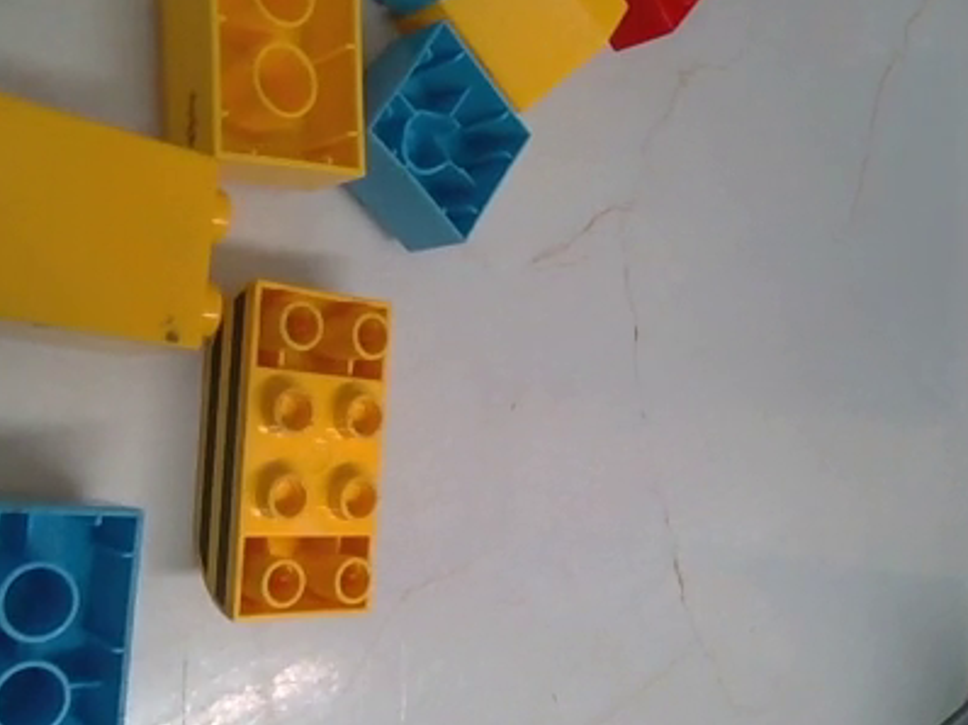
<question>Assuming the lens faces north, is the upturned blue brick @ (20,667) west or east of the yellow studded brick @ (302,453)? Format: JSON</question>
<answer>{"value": "west"}</answer>
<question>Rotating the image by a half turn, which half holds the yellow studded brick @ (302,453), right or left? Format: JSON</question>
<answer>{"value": "right"}</answer>
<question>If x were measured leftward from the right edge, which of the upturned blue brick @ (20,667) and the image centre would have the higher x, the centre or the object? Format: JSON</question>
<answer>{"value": "the object"}</answer>
